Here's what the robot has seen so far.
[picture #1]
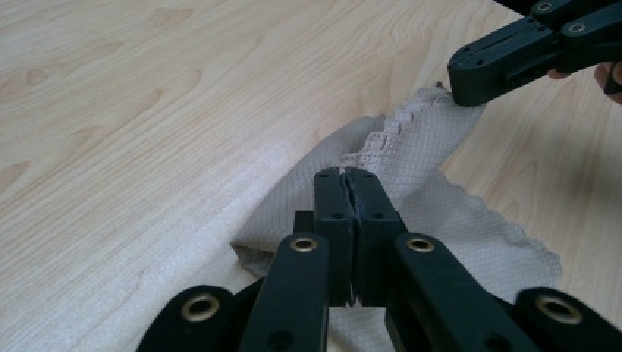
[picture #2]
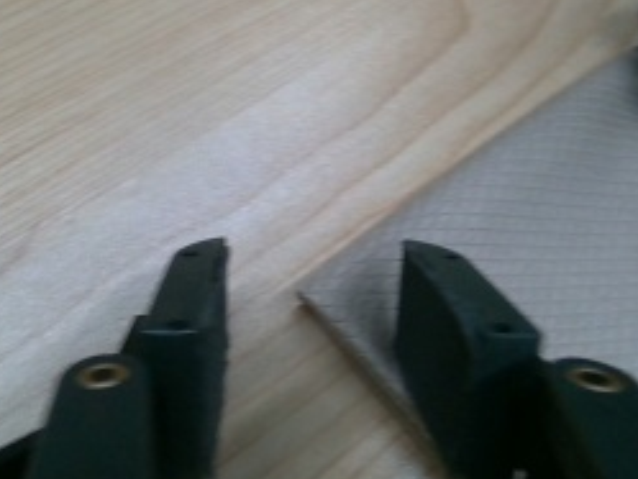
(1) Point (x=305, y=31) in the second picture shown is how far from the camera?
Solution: About 5.7 inches.
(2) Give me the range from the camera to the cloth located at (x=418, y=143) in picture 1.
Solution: About 5.5 inches.
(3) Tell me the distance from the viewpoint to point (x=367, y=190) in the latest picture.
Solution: About 5.1 inches.
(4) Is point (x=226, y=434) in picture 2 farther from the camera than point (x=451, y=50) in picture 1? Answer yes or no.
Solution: No.
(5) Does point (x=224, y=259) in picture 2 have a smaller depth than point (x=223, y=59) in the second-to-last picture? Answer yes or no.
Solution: Yes.
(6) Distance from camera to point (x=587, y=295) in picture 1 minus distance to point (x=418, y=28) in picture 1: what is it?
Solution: About -5.2 inches.
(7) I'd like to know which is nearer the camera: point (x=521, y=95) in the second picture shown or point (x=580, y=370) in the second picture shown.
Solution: Point (x=580, y=370) in the second picture shown.
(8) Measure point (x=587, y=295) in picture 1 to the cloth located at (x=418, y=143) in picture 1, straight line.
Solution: About 5.7 inches.
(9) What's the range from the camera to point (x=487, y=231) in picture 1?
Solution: About 7.4 inches.
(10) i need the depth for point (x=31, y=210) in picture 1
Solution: About 6.1 inches.
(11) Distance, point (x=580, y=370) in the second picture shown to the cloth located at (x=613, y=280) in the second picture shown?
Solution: About 2.7 inches.
